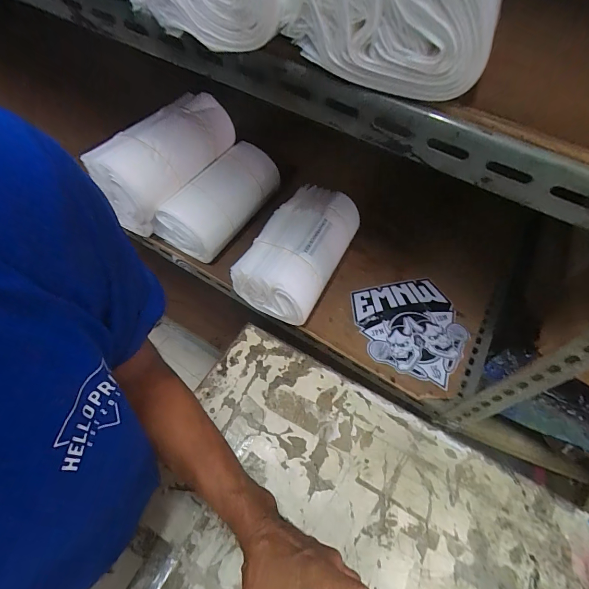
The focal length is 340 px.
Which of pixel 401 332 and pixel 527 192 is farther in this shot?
pixel 401 332

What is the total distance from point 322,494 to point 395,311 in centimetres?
32.5

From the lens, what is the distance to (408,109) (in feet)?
0.900

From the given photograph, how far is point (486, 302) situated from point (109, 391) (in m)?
0.681

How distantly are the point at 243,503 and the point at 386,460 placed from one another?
263 mm

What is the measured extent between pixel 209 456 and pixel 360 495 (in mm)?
255

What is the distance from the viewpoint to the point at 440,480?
51.1 cm

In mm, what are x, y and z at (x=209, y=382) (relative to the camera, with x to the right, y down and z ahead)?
(-140, 145, 562)

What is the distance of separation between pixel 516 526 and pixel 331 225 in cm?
52.4

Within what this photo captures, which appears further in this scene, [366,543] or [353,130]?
[366,543]

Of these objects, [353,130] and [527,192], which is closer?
[527,192]

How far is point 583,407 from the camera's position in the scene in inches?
26.70

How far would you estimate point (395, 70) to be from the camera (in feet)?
0.831

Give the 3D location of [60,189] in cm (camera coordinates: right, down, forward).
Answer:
(-14.8, -6.6, 21.6)

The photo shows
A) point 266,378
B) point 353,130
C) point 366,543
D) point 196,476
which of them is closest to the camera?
point 353,130

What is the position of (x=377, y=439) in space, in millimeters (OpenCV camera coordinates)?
(130, 229, 538)

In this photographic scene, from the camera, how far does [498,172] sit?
270 mm

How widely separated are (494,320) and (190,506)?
0.622m

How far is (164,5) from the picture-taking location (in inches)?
11.10

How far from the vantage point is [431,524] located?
479mm

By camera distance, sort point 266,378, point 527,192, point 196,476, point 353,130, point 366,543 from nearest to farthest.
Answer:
point 527,192 < point 353,130 < point 196,476 < point 366,543 < point 266,378

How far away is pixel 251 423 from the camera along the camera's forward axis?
533 millimetres

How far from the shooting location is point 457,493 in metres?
0.503
